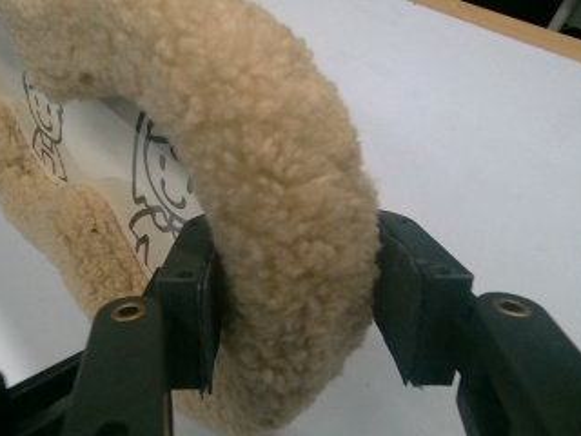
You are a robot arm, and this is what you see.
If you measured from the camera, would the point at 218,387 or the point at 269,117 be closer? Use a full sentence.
Of the two, the point at 218,387 and the point at 269,117, the one nearest the camera is the point at 269,117.

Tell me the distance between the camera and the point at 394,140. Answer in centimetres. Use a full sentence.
Looking through the camera, the point at 394,140 is about 24.8 centimeters away.

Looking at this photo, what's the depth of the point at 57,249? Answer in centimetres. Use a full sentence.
The estimated depth of the point at 57,249 from the camera is 13.7 centimeters.

